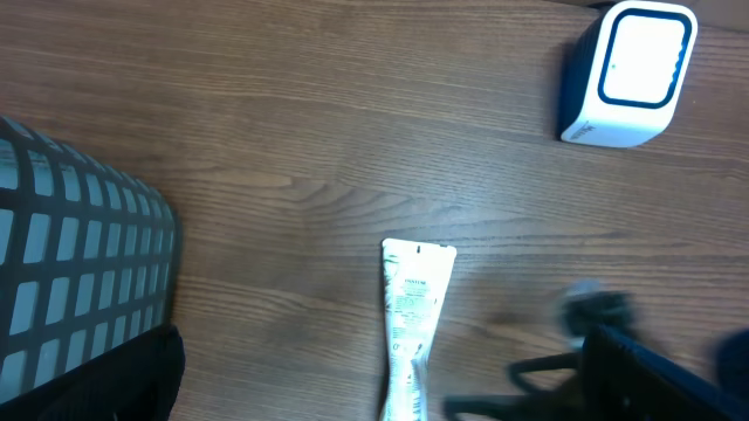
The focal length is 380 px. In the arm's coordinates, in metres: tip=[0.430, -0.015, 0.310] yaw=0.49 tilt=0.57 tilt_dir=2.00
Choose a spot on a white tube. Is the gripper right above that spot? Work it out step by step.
White tube: at (417, 262)
Where the gripper would land: (364, 275)
Gap right in the picture ≈ 0.055 m
Gap up in the picture ≈ 0.015 m
Picture right, in the arm's axes = (cos(yaw), sin(yaw)) = (cos(0.49), sin(0.49)) = (0.882, 0.471)
Picture up, in the arm's axes = (-sin(yaw), cos(yaw)) = (-0.471, 0.882)
Move = gap right × picture right + gap up × picture up = 0.055 × (0.882, 0.471) + 0.015 × (-0.471, 0.882) = (0.041, 0.039) m
Target = tip + move = (0.430, -0.015) + (0.041, 0.039) = (0.471, 0.024) m
Length of the move = √(0.041² + 0.039²) = 0.057 m
Lined up (within 0.02 m)? 0.057 ≥ 0.02, so no
